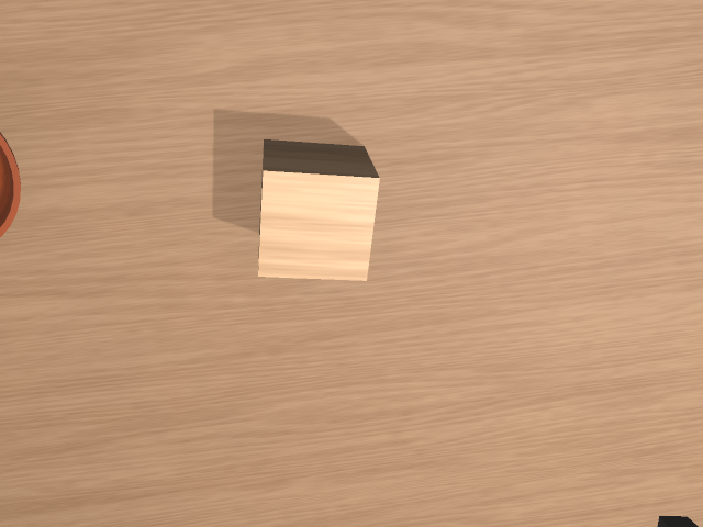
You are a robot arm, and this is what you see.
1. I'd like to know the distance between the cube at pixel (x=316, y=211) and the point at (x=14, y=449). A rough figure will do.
About 25 cm.
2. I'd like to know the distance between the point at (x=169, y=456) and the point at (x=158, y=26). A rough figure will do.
About 26 cm.
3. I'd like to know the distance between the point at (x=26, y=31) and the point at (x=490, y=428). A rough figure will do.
About 35 cm.
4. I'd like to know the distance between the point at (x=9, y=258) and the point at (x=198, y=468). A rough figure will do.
About 17 cm.
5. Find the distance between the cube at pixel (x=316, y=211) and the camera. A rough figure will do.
About 29 cm.
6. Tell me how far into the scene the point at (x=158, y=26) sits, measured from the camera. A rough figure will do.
About 30 cm.
